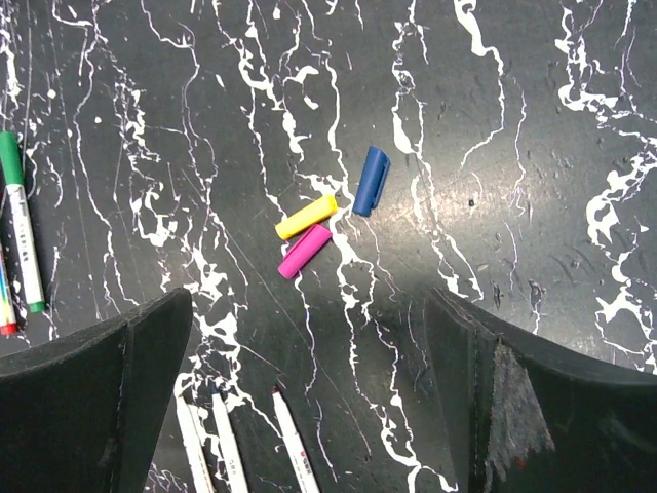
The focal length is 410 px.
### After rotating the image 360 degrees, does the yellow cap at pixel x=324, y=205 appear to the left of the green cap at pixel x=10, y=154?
No

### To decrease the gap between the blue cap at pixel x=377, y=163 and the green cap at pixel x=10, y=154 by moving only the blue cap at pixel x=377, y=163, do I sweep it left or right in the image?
Left

